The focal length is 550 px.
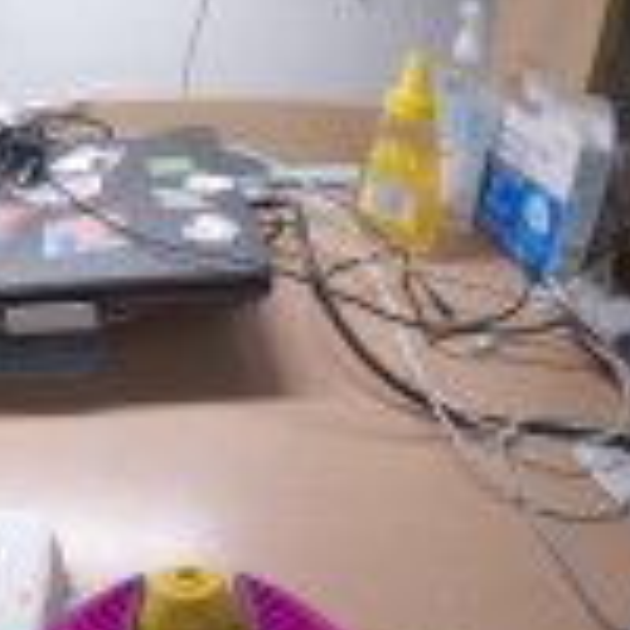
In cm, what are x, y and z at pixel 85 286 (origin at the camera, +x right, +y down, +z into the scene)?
(-10.4, -1.4, 23.6)

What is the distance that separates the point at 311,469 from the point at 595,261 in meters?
0.370

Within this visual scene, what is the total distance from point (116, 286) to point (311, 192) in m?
0.288

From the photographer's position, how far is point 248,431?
256mm

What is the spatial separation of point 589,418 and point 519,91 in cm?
31.7

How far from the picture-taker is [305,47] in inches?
24.68

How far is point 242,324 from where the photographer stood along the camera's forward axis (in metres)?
0.326

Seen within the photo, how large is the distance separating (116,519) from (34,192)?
8.78 inches

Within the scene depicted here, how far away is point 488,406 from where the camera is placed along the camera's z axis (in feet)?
0.973

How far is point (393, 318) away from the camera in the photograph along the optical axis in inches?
10.10

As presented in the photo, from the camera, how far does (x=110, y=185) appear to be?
1.087 feet

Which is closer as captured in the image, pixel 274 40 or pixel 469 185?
pixel 469 185

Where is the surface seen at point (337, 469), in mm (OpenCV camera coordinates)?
(12, 69, 246)

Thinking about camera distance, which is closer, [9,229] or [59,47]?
[9,229]

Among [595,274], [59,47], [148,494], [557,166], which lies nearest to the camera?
[148,494]

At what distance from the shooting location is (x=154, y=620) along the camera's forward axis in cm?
11.7

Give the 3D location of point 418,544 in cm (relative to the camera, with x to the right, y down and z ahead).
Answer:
(4.8, 9.4, 21.7)

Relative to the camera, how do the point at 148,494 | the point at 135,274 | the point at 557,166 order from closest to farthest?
the point at 148,494 → the point at 135,274 → the point at 557,166

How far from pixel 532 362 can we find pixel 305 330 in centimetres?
15.0

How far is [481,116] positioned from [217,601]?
0.425 m

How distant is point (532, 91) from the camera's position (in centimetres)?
43.4

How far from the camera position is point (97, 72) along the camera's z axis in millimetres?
586

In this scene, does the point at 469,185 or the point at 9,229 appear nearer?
the point at 9,229
